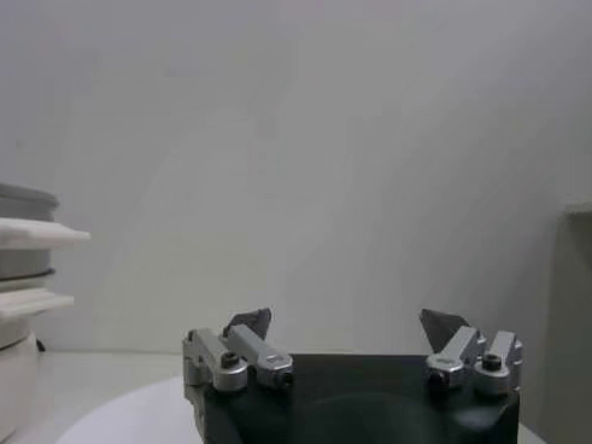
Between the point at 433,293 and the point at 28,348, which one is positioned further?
the point at 433,293

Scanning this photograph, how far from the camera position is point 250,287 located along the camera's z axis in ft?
2.208

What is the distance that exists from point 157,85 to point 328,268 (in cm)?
41.7

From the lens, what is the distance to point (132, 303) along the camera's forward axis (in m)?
0.664

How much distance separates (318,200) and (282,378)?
0.547 meters

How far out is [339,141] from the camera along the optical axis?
680 millimetres

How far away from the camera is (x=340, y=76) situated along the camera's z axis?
679mm

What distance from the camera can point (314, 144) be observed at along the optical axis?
67.8cm

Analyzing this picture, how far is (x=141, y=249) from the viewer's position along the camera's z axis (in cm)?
66.6

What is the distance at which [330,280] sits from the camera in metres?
0.680

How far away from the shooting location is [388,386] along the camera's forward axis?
0.141m

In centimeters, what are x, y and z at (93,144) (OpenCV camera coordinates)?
(-32.6, -12.6, 66.6)

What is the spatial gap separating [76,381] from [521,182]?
2.531 ft

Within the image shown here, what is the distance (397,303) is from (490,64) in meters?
0.466

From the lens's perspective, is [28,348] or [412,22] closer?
[28,348]

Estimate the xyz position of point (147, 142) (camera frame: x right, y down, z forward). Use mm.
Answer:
(-241, -129, 668)

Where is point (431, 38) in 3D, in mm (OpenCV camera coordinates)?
(242, -328, 686)

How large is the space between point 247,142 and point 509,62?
0.500 meters

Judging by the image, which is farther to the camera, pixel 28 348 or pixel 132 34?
pixel 132 34

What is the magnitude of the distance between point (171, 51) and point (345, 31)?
29.4cm

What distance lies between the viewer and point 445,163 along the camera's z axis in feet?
2.262
